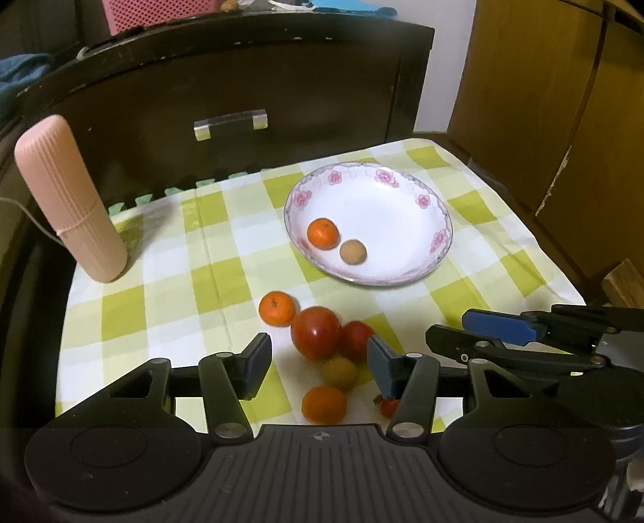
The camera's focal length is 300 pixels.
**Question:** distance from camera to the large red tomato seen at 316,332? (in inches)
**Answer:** Its depth is about 9.0 inches.

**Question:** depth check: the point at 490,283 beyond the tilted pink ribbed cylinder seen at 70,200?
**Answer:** Yes

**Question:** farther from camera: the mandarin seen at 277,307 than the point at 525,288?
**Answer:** No

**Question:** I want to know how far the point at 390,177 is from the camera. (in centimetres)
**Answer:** That's 35.9 centimetres.

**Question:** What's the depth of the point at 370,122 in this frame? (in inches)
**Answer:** Roughly 15.4 inches.

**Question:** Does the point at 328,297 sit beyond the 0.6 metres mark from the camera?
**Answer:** No

